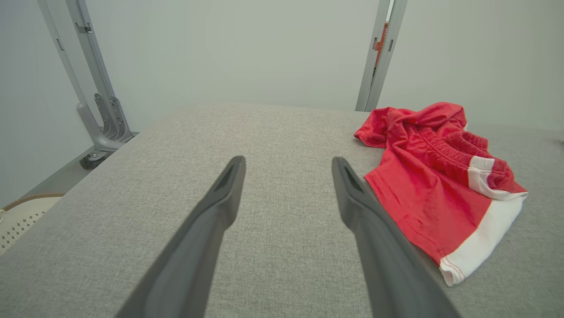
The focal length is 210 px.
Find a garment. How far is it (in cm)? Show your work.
Pixel: (451, 195)
Endpoints: (383, 108), (494, 247)
Size in the image = sqrt((494 - 383)**2 + (247 - 108)**2) = 178 px
Real size ~ 21.8 cm
Distance = focal length * real size / size in the image = 210 * 21.8 / 178 = 25.7 cm
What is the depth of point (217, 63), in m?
0.769
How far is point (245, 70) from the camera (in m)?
0.772
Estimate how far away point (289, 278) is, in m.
0.189
